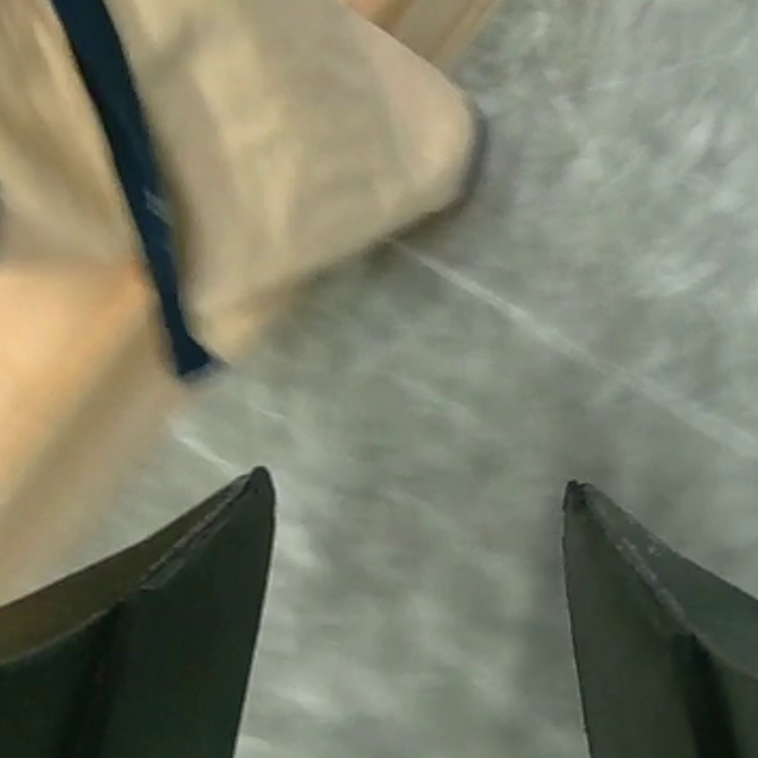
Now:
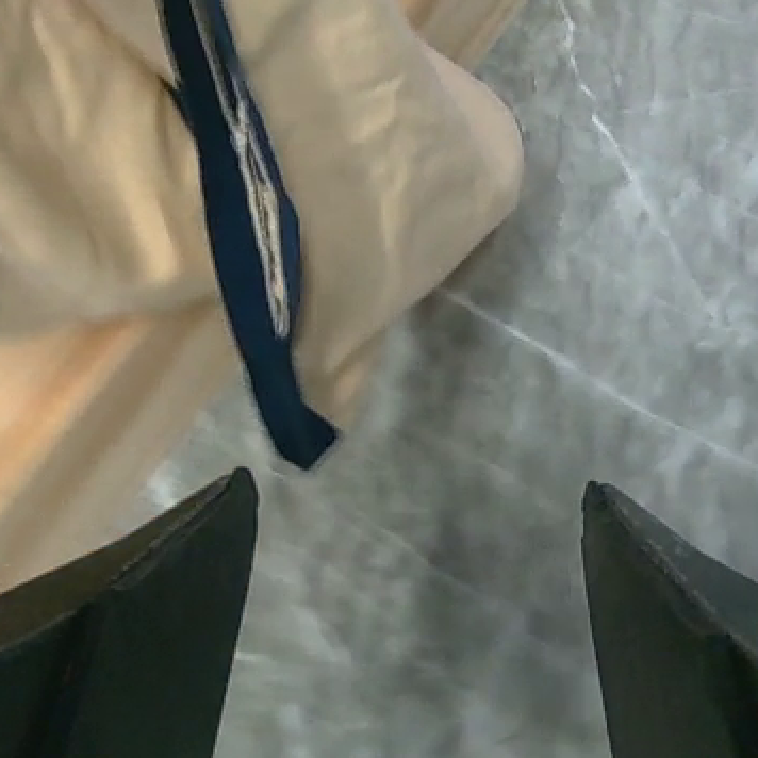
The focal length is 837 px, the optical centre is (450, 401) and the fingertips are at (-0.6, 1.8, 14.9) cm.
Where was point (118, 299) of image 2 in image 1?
[109, 247]
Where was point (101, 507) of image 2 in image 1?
[131, 441]
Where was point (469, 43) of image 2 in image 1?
[447, 39]
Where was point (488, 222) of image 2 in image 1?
[407, 208]
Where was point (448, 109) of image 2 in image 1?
[351, 118]
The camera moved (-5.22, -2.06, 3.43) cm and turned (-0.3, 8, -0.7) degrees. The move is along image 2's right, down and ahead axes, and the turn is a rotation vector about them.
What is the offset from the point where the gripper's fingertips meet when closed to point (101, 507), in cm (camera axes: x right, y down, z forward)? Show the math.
Same point in image 1: (131, 441)
Lens distortion: small
Corrected for the turn = (131, 441) rotated by (0.3, -8, 0.7) degrees = (-12, 434)
Shift in x = -12 - 101 = -113 px
Pixels from centre = -12 - 450 = -462 px
Depth = (focal length * move right - pixels from centre * move ahead) / shift = (837 * (-5.22) - (-462) * 3.43) / (-113) = (-4369.14 - (-1584.66)) / (-113) = -2784.48 / (-113) = 24.6 cm
Right of the camera = (x - centre x) * depth / focal length = (101 - 450) * 24.6 / 837 = -10.3 cm
Down from the camera = (y - centre y) * depth / focal length = (507 - 401) * 24.6 / 837 = 3.1 cm
Offset = (right, down, depth) - fingertips = (-10.3, 3.1, 24.6) - (-0.6, 1.8, 14.9) = (-9.7, 1.3, 9.7) cm
Is that point where the fingertips would close? no
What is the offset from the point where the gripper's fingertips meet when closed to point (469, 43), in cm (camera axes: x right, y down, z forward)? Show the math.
Same point in image 1: (447, 39)
Lens distortion: small
Corrected for the turn = (447, 39) rotated by (0.3, -8, 0.7) degrees = (334, 29)
Shift in x = 334 - 469 = -135 px
Pixels from centre = 334 - 450 = -116 px
Depth = (focal length * move right - pixels from centre * move ahead) / shift = (837 * (-5.22) - (-116) * 3.43) / (-135) = (-4369.14 - (-397.88)) / (-135) = -3971.26 / (-135) = 29.4 cm
Right of the camera = (x - centre x) * depth / focal length = (469 - 450) * 29.4 / 837 = 0.7 cm
Down from the camera = (y - centre y) * depth / focal length = (43 - 401) * 29.4 / 837 = -12.6 cm
Offset = (right, down, depth) - fingertips = (0.7, -12.6, 29.4) - (-0.6, 1.8, 14.9) = (1.3, -14.4, 14.5) cm
Is that point where the fingertips would close? no
